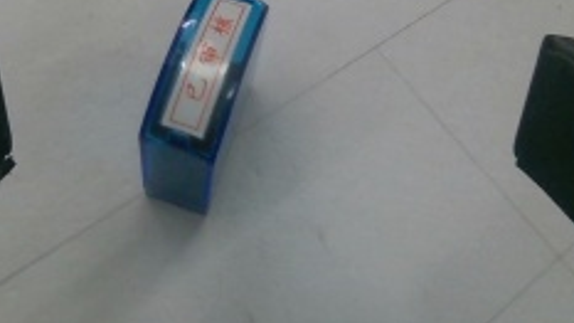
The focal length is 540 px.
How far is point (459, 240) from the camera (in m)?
0.17
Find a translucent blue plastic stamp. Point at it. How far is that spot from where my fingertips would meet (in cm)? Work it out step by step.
Where the fingertips would meet: pixel (250, 78), depth ≈ 10.8 cm
Translucent blue plastic stamp: pixel (210, 55), depth ≈ 12.7 cm
Forward = object depth − fingertip depth = 12.7 − 10.8 = 1.9 cm
Right of the fingertips ≈ -0.8 cm
Down from the fingertips ≈ -0.6 cm
Straight-line distance = √(forward² + right² + down²) = √(1.9² + (-0.8)² + (-0.6)²) = 2.1 cm
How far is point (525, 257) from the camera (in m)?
0.17
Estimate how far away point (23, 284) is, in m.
0.16
